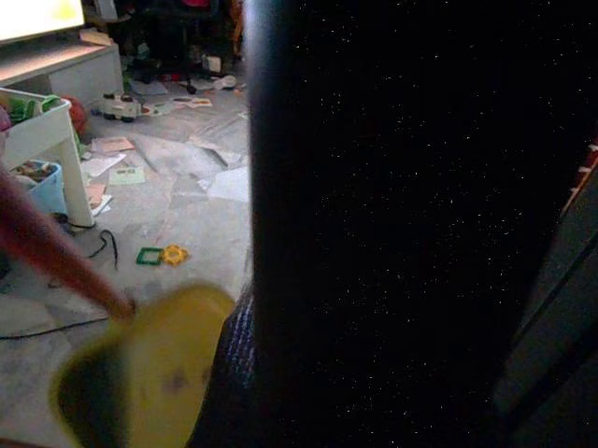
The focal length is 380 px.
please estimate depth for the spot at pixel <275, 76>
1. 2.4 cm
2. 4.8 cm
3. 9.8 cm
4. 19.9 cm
2
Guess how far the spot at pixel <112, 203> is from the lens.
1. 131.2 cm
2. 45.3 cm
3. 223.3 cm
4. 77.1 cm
1
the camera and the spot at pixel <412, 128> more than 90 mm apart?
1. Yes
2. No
2
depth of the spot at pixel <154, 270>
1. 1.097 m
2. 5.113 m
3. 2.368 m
1
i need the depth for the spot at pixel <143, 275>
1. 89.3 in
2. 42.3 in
2
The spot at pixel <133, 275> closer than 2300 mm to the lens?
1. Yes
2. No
1
